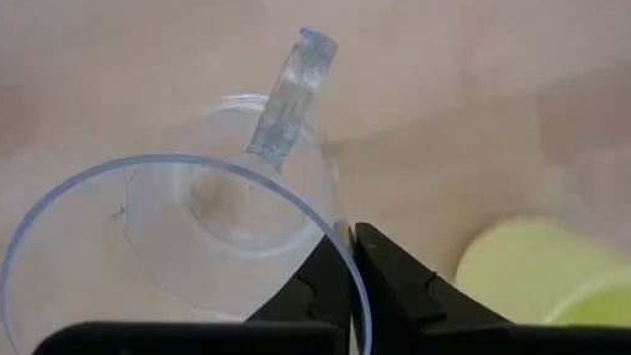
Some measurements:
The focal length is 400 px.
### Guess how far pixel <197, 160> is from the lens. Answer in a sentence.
Looking through the camera, pixel <197, 160> is about 233 millimetres away.

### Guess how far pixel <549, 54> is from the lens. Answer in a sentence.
Looking through the camera, pixel <549, 54> is about 236 millimetres away.

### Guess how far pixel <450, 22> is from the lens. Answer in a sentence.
Looking through the camera, pixel <450, 22> is about 228 millimetres away.

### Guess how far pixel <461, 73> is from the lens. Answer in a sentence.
Looking through the camera, pixel <461, 73> is about 235 millimetres away.

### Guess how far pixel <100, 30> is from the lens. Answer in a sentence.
Looking through the camera, pixel <100, 30> is about 216 millimetres away.

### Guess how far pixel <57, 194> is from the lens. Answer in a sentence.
Looking through the camera, pixel <57, 194> is about 232 millimetres away.

